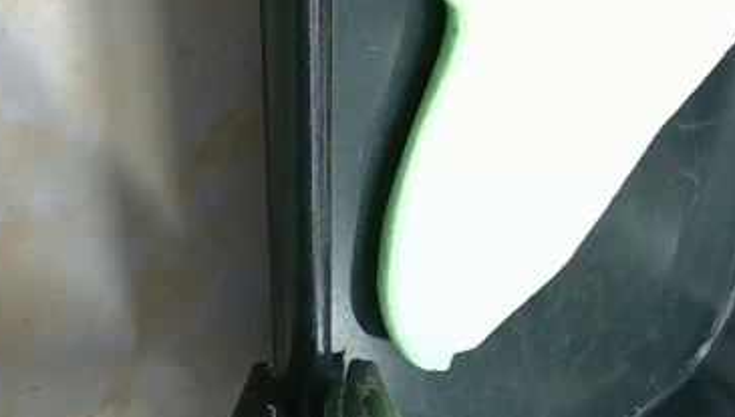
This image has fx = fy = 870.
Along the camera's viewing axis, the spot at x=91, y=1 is 11 centimetres out.
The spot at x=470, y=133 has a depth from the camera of 16 centimetres.
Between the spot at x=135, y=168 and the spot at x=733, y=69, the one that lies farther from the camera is the spot at x=733, y=69.
